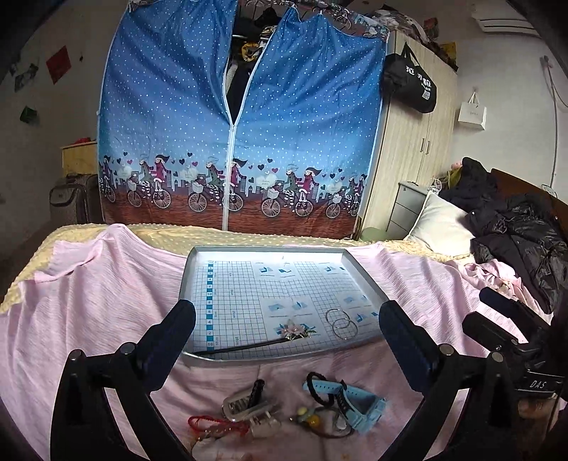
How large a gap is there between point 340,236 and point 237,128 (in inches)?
33.41

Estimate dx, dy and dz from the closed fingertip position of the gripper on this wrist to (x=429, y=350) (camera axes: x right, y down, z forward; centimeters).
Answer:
(5.5, 0.8, -6.9)

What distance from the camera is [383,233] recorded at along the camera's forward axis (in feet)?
4.411

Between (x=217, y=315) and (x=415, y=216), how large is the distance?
1.222 meters

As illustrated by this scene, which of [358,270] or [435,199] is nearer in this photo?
[358,270]

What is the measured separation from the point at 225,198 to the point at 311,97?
65.1 cm

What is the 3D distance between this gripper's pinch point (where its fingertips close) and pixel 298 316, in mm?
232

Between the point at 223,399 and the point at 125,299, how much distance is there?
21.6 centimetres

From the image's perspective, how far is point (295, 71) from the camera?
814 millimetres

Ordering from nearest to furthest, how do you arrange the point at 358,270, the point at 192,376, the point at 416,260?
the point at 192,376, the point at 358,270, the point at 416,260

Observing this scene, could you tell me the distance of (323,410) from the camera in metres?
0.194

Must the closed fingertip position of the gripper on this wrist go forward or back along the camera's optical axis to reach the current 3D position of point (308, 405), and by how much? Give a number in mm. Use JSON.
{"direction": "forward", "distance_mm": 70}

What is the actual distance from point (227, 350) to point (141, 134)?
3.357 feet

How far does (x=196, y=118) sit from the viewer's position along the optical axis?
817 millimetres

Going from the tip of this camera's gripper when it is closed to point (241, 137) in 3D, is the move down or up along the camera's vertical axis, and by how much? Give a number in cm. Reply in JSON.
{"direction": "up", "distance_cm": 49.6}

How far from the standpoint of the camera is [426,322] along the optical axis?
331 mm

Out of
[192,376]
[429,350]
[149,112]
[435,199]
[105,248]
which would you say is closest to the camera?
[429,350]

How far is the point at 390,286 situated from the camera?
0.442 metres

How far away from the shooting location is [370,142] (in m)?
1.066

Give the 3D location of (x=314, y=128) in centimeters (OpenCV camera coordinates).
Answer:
(13.8, -52.7, 93.5)

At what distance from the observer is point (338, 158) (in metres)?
1.029

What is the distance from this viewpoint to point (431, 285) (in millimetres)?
447

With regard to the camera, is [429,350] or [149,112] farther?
[149,112]

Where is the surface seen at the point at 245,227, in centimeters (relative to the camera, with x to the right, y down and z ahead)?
(-20.7, -5.7, 111.1)

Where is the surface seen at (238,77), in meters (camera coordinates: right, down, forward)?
(-0.222, -0.755, 0.799)

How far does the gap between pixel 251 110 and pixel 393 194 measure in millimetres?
996

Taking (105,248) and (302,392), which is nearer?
(302,392)
